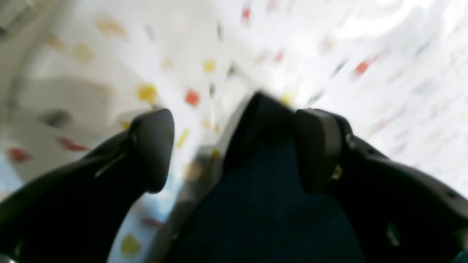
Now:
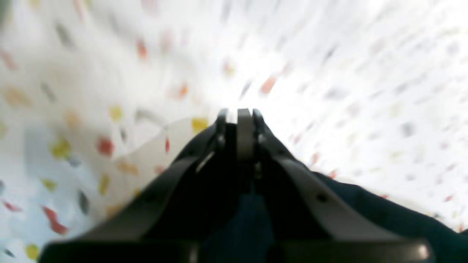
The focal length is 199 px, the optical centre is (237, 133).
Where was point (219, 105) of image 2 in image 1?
[310, 79]
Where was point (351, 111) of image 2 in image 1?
[432, 112]
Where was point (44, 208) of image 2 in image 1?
hidden
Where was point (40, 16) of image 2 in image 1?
out of view
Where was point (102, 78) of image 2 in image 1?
[204, 25]
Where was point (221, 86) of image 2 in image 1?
[316, 58]
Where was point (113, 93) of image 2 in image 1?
[211, 43]
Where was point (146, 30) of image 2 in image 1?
out of view
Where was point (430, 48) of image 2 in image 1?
out of view
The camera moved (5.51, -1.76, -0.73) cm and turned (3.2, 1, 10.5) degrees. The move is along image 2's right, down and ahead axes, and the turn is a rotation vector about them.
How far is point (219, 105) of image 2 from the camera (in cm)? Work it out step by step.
Match in image 1: (310, 79)
Lens distortion: small
Corrected for the turn = (310, 79) rotated by (-3.2, -1, -10.5) degrees = (295, 79)
Parallax in x = 295 - 219 = 76 px
Pixels from centre = 295 - 237 = 58 px
Depth = (focal length * move right - pixels from centre * move ahead) / parallax = (199 * 5.51 - 58 * (-0.73)) / 76 = (1096.49 - (-42.34)) / 76 = 1138.83 / 76 = 15.0 cm
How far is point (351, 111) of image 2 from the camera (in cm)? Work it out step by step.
Match in image 1: (432, 112)
Lens distortion: small
Corrected for the turn = (432, 112) rotated by (-3.2, -1, -10.5) degrees = (418, 89)
Parallax in x = 418 - 351 = 67 px
Pixels from centre = 418 - 237 = 181 px
Depth = (focal length * move right - pixels from centre * move ahead) / parallax = (199 * 5.51 - 181 * (-0.73)) / 67 = (1096.49 - (-132.13)) / 67 = 1228.62 / 67 = 18.3 cm
